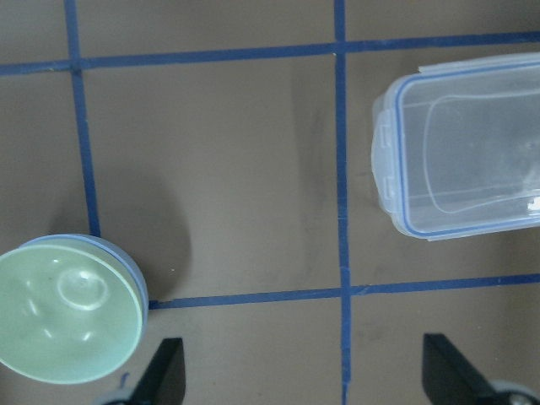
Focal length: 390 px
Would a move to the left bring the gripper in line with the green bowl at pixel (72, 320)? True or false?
True.
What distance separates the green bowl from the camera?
Close to 0.399 m.
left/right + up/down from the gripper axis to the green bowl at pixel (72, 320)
It's 0.216 m to the left and 0.088 m down in the gripper's frame.
